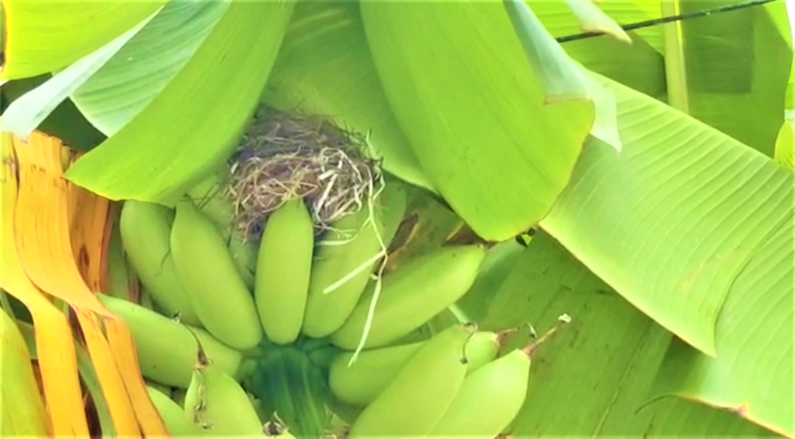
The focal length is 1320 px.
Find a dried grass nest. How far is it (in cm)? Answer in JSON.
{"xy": [299, 170], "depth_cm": 88.7}
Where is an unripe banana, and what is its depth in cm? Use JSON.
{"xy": [390, 365], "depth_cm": 90.6}
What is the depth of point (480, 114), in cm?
86.2
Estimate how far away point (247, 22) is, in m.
0.831
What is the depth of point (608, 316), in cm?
95.8
